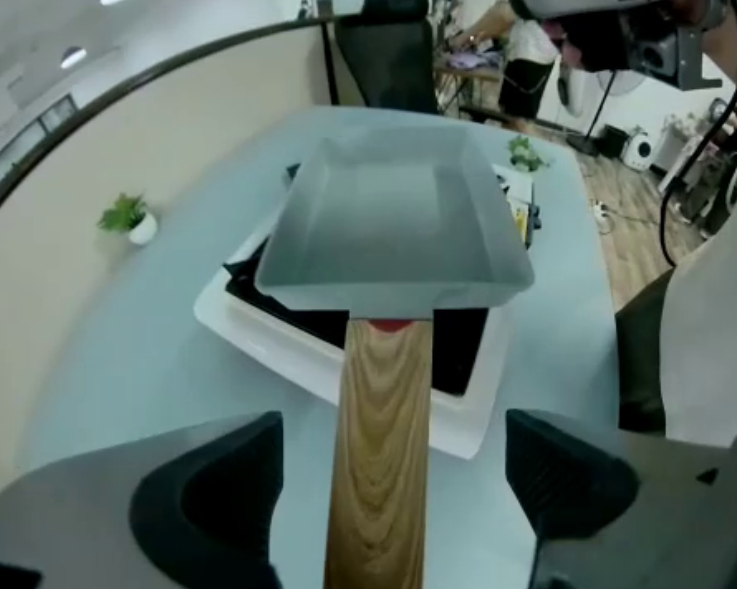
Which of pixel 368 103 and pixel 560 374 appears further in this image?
pixel 368 103

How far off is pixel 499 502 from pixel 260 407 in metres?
0.23

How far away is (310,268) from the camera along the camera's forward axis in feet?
0.58

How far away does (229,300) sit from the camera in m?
0.21

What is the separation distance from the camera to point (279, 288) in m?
0.14

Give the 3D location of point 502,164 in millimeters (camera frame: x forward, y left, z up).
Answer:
(423, -263, 262)

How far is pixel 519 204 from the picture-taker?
243 millimetres

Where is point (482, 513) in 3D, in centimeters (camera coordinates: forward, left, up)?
(15.7, -9.1, -18.7)

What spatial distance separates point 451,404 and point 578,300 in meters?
0.25

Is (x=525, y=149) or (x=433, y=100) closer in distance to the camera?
(x=525, y=149)

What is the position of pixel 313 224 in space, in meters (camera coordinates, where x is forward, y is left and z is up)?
(0.202, 0.046, 0.058)

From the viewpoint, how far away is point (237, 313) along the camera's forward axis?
0.20 metres

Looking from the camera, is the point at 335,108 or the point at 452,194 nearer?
the point at 452,194

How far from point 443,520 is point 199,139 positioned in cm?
77.7

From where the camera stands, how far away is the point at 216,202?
433 mm

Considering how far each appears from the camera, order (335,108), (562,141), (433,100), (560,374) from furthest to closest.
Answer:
1. (562,141)
2. (433,100)
3. (335,108)
4. (560,374)

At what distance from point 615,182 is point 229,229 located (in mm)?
2882

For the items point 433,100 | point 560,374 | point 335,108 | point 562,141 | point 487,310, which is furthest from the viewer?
point 562,141

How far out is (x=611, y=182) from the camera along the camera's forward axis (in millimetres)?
1540

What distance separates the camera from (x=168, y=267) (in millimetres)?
353

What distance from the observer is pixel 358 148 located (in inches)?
9.37

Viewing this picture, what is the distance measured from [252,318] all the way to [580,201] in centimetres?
55.1

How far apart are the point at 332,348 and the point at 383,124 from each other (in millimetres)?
601
